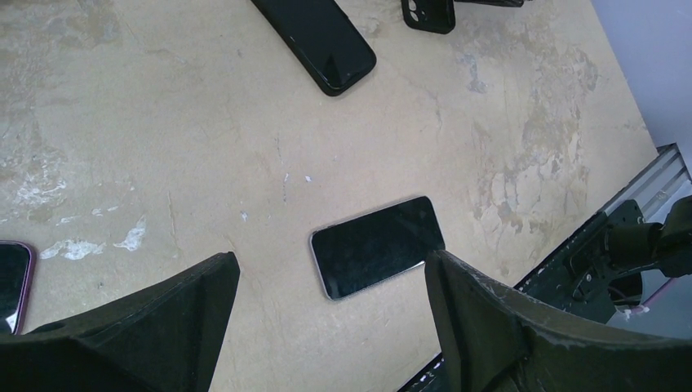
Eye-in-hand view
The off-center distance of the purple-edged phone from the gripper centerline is 0.223 meters left.
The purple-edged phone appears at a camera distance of 0.240 meters.
